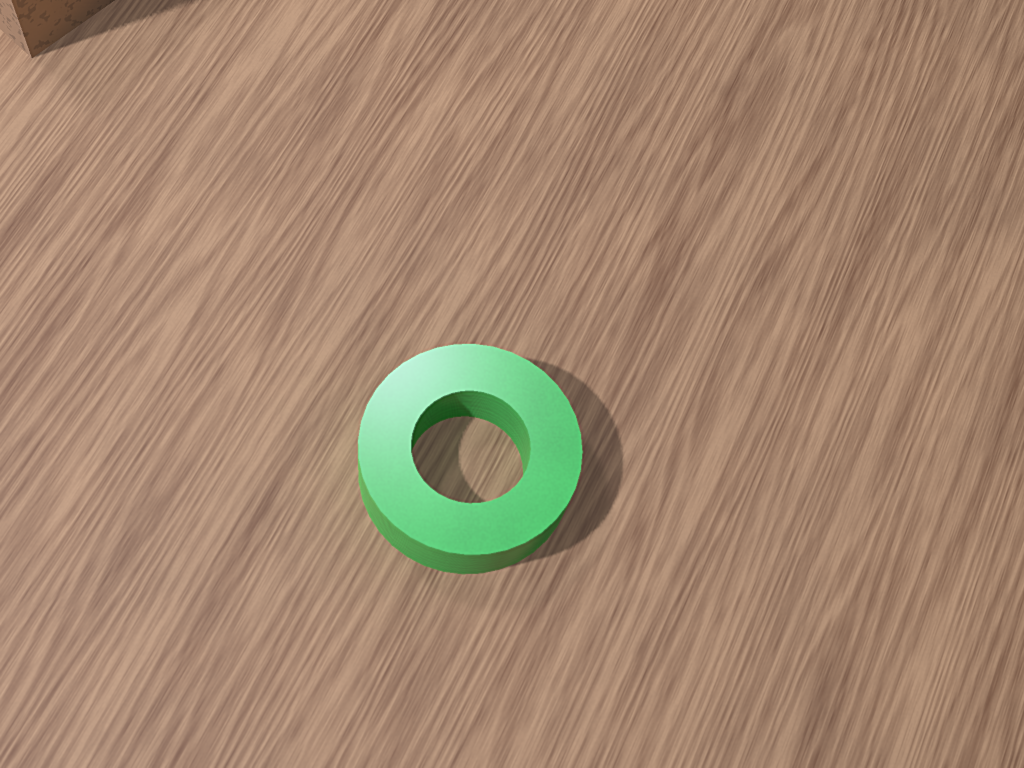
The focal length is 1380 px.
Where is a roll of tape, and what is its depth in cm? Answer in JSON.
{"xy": [490, 399], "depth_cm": 37.7}
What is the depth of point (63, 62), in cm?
42.4
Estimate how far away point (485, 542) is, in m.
0.36
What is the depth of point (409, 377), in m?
0.37
